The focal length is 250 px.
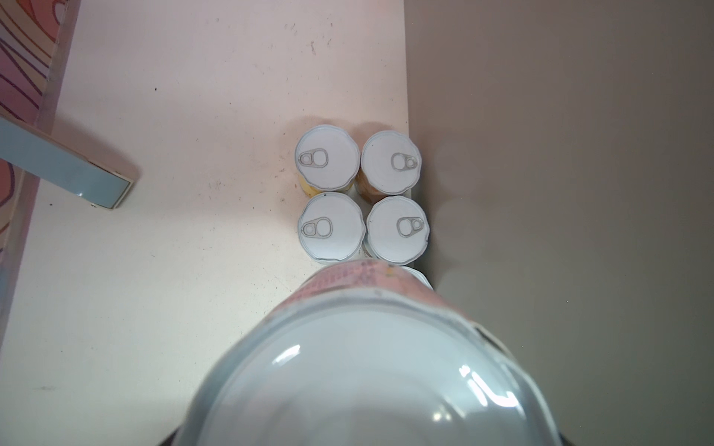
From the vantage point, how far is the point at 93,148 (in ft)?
1.005

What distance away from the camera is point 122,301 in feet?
0.931

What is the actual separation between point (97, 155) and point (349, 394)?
41.6 centimetres

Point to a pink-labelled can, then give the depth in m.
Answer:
(371, 359), 0.066 m

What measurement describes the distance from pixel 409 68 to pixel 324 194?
0.806 ft

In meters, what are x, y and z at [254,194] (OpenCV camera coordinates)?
(-0.136, -0.029, 0.327)

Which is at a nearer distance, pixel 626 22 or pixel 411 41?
pixel 626 22

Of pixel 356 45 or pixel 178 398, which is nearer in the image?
pixel 178 398

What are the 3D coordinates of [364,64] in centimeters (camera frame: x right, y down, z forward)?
(0.9, -22.3, 38.5)

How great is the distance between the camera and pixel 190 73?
341 millimetres

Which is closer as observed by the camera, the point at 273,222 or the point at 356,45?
the point at 273,222

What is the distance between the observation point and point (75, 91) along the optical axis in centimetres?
31.4

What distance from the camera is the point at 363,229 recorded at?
0.912 feet

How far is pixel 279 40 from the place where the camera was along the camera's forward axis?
370 millimetres

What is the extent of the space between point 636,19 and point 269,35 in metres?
0.401

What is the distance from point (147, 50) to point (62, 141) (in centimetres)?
14.9

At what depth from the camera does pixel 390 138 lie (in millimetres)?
302

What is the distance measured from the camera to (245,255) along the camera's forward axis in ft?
1.024
